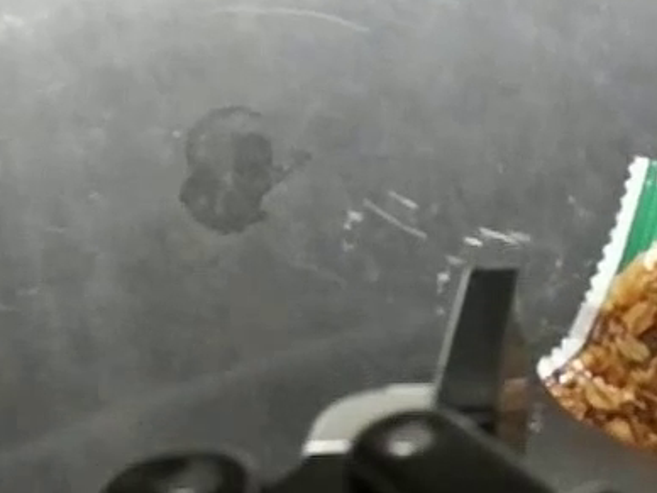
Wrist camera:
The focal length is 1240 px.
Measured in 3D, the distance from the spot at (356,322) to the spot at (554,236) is 4.3 cm.
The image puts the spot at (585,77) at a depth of 22.1 cm.
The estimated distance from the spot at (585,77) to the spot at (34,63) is 10.6 cm.
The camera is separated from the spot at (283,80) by 23.9 cm.
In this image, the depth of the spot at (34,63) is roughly 25.4 cm.
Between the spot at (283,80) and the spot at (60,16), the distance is 4.4 cm.
